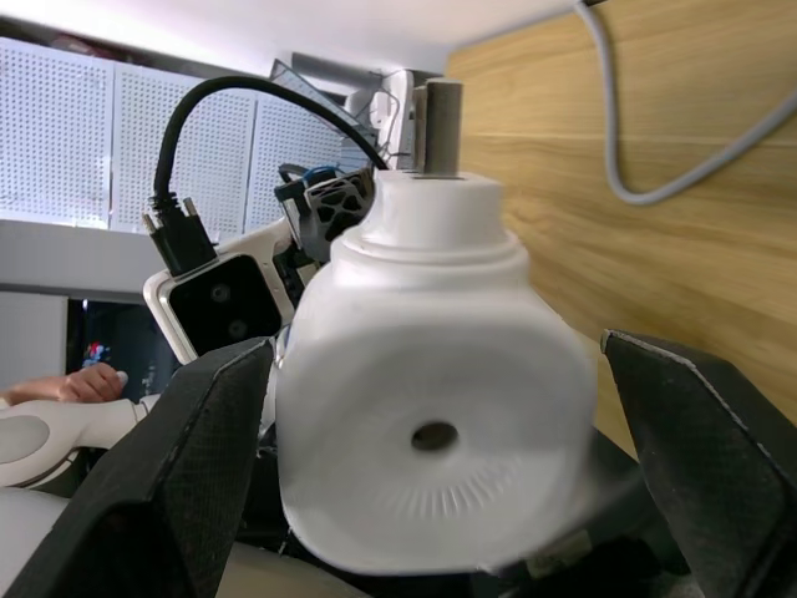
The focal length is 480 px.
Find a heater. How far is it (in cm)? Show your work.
Location: (429, 429)
Opposite edges: (419, 136), (446, 571)
Size in the image = sqrt((446 - 419)**2 + (571 - 136)**2) = 436 px
True size ~ 8.4 cm
Depth = focal length * true size / size in the image = 480 * 8.4 / 436 = 9.2 cm
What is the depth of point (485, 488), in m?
0.097
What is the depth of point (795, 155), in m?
0.238
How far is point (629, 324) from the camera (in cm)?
32.6
